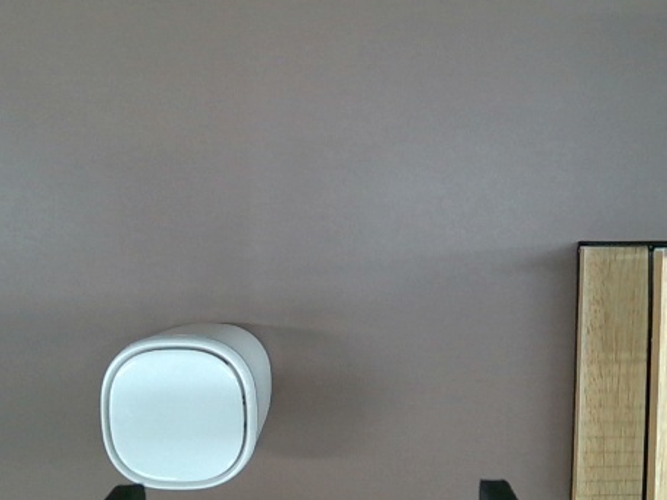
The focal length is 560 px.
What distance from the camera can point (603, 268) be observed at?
0.575 meters

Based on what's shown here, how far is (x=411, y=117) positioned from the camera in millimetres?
601

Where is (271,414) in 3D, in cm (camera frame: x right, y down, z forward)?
(-6.9, 18.2, 60.9)

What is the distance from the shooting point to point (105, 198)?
24.18 inches

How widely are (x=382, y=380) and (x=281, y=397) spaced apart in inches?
4.45

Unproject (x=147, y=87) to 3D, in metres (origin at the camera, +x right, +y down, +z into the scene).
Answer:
(-0.197, -0.171, 0.612)

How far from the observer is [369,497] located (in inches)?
23.81

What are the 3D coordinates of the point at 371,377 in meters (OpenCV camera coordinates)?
(0.041, 0.139, 0.604)

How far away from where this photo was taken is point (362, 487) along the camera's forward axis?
1.985ft

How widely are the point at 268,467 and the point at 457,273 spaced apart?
0.298m

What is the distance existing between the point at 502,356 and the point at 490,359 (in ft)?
0.043

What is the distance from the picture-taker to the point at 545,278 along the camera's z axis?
596 millimetres

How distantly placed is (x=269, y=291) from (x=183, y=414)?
0.577 feet

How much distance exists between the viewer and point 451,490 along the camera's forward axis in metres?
0.601

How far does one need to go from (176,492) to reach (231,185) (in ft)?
1.133

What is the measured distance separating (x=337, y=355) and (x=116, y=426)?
0.233 meters

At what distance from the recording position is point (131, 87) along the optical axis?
0.612m

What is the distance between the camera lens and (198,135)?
61.0cm
